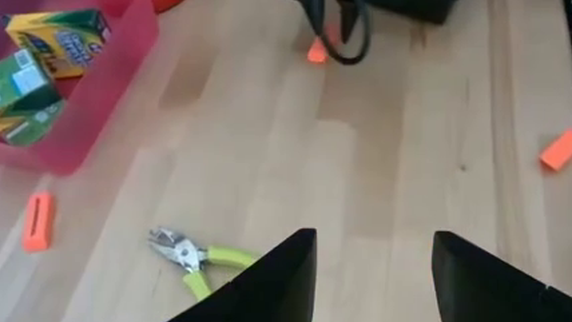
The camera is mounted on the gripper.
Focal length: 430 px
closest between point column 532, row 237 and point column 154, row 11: Point column 532, row 237.
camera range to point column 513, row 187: 39.9 centimeters.
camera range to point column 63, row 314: 40.3 centimeters.
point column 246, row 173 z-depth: 45.4 centimeters.
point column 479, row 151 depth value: 42.5 centimeters.
